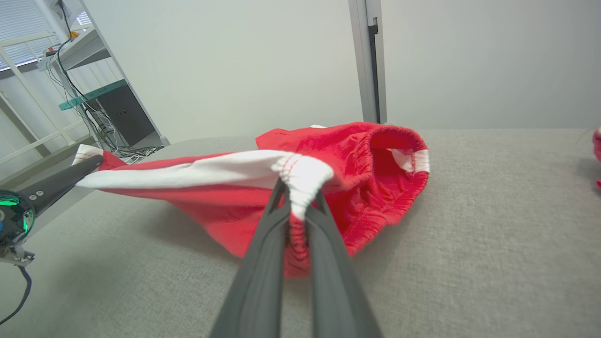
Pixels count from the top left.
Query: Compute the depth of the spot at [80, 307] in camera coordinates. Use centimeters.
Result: approximately 21.4cm
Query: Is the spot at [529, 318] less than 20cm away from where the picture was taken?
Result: yes
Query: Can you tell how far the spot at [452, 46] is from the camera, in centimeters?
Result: approximately 47.8cm
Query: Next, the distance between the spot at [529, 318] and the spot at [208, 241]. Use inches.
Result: approximately 9.9in
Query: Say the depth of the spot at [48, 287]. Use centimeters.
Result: approximately 24.8cm
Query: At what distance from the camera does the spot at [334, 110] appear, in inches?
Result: approximately 26.9in
